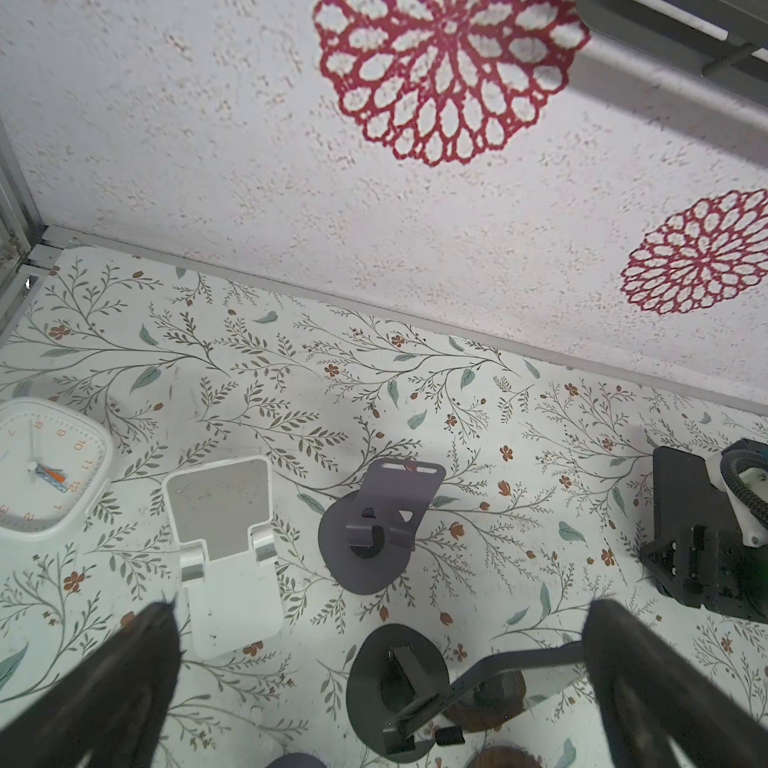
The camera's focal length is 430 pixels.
The sideways correction needed to align the end effector with the grey stand at (367, 526) is 2.2 centimetres left.
Looking through the camera, the grey stand at (367, 526) is about 33.4 centimetres away.
